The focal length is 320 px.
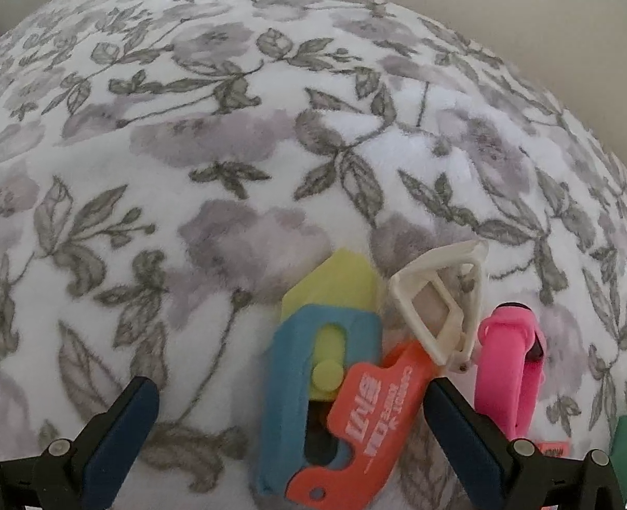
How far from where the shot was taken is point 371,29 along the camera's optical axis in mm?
220

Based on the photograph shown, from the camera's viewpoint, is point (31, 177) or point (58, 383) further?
point (31, 177)

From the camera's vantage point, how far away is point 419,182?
0.154 metres

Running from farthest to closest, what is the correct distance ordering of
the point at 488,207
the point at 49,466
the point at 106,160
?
the point at 488,207 → the point at 106,160 → the point at 49,466

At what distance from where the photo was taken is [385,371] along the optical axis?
3.78 inches

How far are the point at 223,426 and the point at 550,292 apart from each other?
0.576ft

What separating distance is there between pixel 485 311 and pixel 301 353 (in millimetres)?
91

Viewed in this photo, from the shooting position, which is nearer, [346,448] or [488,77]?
[346,448]

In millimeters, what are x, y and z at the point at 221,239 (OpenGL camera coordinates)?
(-38, 7, -128)

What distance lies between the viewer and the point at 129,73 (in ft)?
0.561

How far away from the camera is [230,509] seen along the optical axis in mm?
87

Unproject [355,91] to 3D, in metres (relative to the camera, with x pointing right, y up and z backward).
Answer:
(0.027, 0.100, -0.176)

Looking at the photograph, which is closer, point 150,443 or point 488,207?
point 150,443

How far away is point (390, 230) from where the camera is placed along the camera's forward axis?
141 mm

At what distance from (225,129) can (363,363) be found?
115mm

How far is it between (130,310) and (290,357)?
6.8cm

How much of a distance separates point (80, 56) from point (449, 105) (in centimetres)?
29.7

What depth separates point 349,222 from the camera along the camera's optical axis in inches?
5.49

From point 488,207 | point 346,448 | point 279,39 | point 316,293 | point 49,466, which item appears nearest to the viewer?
point 49,466

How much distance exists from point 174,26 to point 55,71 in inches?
4.41

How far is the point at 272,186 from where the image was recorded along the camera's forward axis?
142mm

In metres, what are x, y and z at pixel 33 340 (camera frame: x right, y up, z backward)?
(-0.124, -0.035, -0.097)

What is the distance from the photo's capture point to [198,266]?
12.2 centimetres
